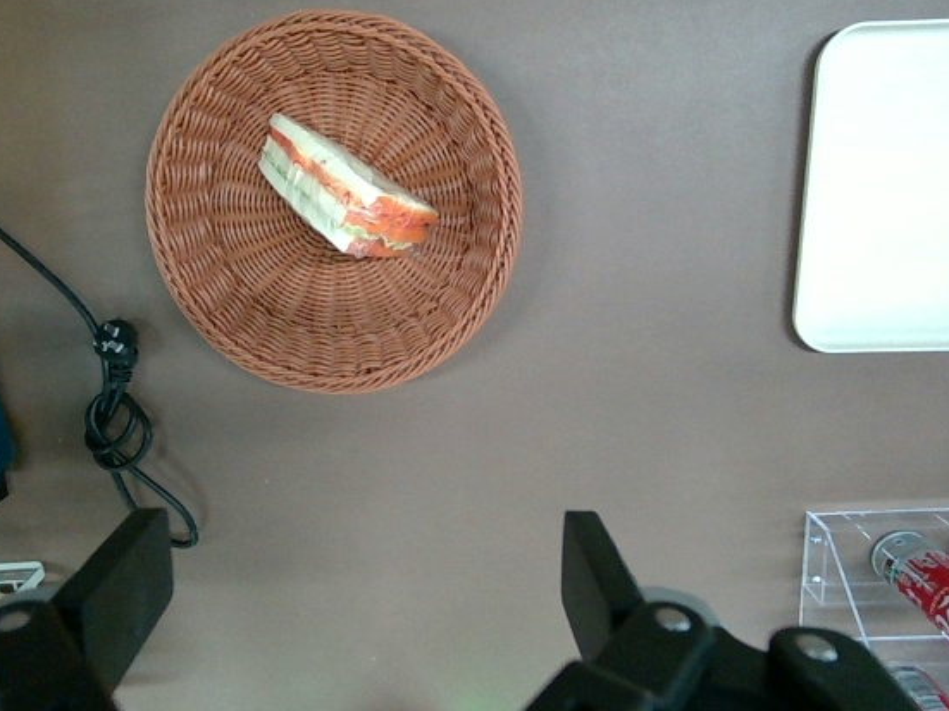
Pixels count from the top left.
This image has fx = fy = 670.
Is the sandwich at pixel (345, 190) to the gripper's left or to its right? left
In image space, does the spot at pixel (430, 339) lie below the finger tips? no
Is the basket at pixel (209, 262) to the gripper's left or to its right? left
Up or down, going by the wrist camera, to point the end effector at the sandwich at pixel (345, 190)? up
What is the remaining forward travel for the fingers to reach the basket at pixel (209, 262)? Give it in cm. 40.7
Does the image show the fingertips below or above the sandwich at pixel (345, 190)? below
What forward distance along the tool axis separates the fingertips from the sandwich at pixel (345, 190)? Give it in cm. 30.6
